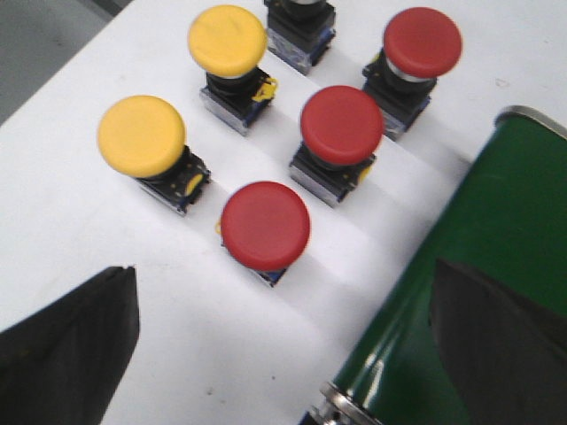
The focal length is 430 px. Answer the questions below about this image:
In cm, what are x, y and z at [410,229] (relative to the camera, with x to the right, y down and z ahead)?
(7.5, 2.2, 25.9)

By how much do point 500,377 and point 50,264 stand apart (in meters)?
0.24

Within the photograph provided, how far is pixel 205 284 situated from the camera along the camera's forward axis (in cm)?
24.7

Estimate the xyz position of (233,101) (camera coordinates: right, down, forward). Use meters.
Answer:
(-0.028, -0.051, 0.242)

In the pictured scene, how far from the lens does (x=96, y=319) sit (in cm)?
8.2

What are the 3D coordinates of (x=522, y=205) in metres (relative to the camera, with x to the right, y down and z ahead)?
(0.104, 0.006, 0.191)

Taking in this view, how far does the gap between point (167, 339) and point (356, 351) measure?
0.11 metres

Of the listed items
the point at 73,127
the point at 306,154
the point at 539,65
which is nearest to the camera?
the point at 306,154

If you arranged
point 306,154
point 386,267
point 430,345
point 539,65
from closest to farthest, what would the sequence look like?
point 430,345
point 306,154
point 386,267
point 539,65

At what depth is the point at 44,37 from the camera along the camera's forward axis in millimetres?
1143

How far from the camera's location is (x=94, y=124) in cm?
27.3

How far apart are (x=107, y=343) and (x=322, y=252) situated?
6.94 inches

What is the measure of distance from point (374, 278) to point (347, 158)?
3.53 inches

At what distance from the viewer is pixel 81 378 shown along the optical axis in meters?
0.08

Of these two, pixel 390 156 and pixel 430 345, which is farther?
pixel 390 156

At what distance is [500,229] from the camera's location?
0.19 m

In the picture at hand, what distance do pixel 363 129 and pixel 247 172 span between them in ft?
0.31

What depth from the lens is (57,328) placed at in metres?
0.07

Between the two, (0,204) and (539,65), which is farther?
(539,65)

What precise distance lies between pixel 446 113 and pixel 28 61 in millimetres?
1169

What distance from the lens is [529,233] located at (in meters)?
0.19

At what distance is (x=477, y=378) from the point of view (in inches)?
3.39
